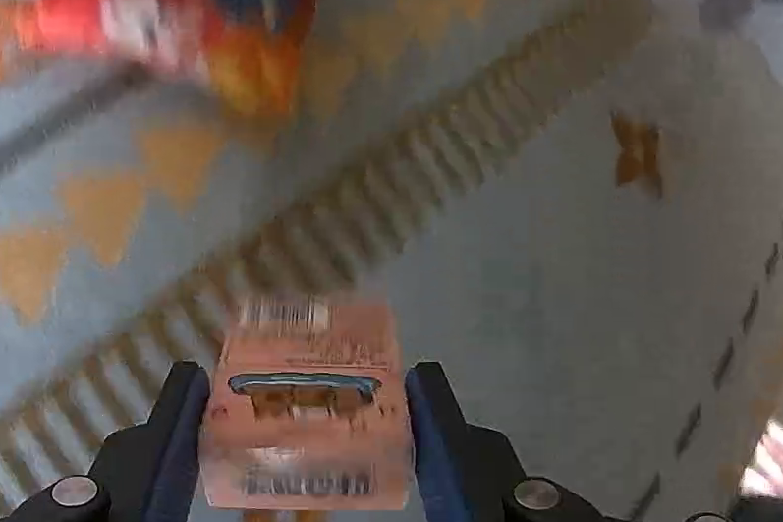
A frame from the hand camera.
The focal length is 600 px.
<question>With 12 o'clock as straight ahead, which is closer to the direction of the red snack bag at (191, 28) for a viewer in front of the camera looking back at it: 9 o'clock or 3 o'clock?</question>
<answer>3 o'clock</answer>
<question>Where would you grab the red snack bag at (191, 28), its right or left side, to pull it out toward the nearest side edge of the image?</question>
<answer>left</answer>
